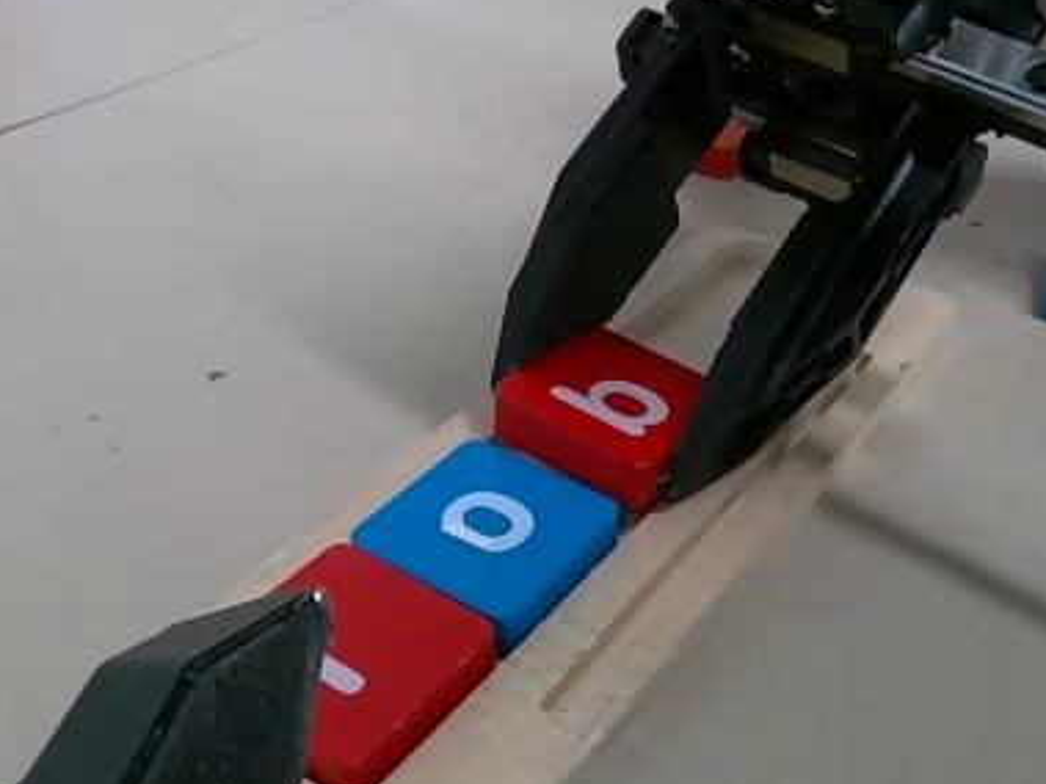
**Tell me the distance from the viewpoint to the blue square tile at pixel (492, 528).
A. 35.3 cm B. 71.7 cm C. 17.4 cm**
C

**Would you say the red tile at pixel (597, 407) is wider than 1 cm?
A. No B. Yes**
B

**Please tell me the depth of the red tile at pixel (597, 407) as seen from the camera.
A. 18.8 cm B. 10.9 cm C. 56.0 cm D. 32.5 cm**
A

